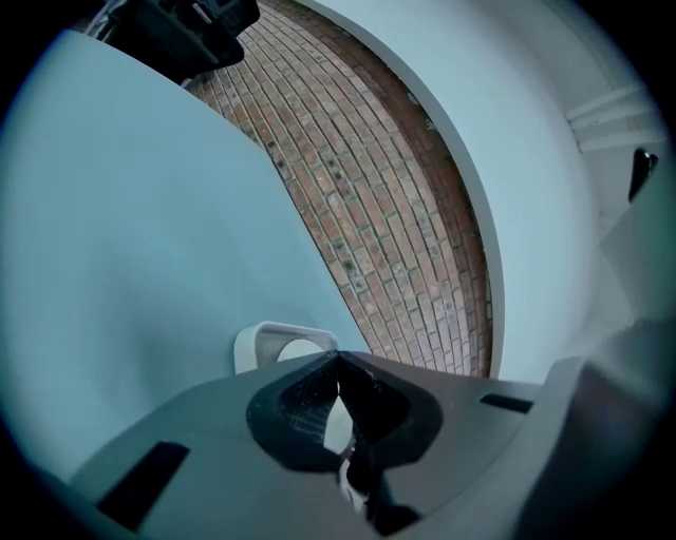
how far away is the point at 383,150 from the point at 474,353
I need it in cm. Somewhere around 125.0 cm.
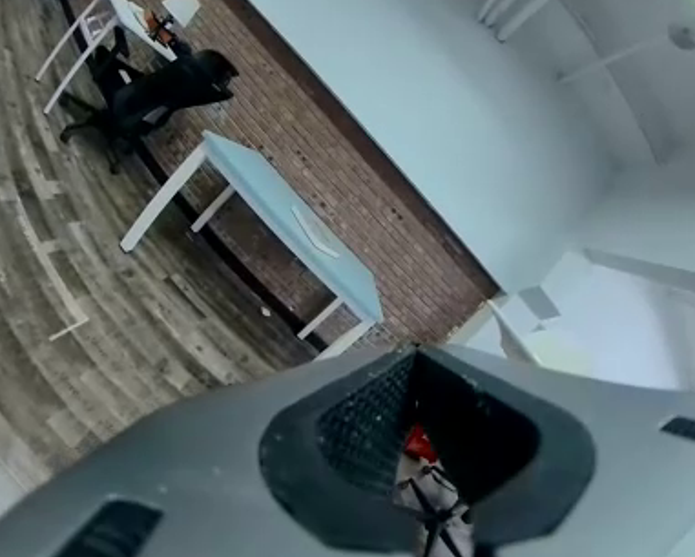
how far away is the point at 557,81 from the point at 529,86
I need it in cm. Somewhere around 34.1 cm.
